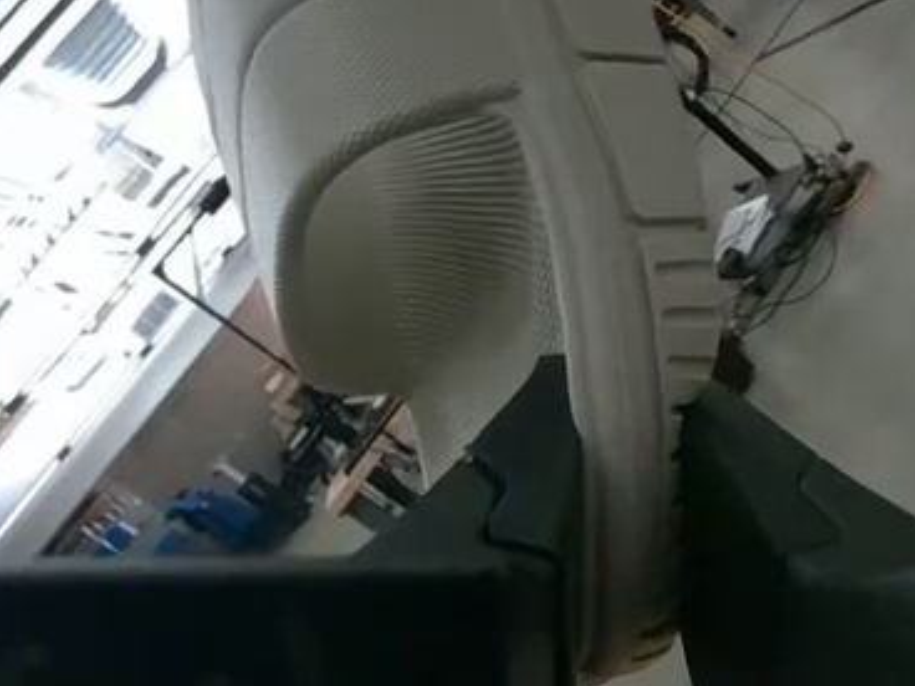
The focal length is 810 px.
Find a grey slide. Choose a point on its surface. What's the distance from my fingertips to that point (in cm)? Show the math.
Where the fingertips would meet: at (614, 392), depth: about 11.0 cm
Grey slide: at (451, 120), depth: about 9.4 cm
Forward = object depth - fingertip depth = 9.4 - 11.0 = -1.6 cm
Right of the fingertips: about -2.0 cm
Down from the fingertips: about -3.4 cm
Distance = sqrt(forward^2 + right^2 + down^2) = sqrt((-1.6)^2 + (-2.0)^2 + (-3.4)^2) = 4.3 cm
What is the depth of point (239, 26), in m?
0.104
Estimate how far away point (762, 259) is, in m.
2.989
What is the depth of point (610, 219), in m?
0.087
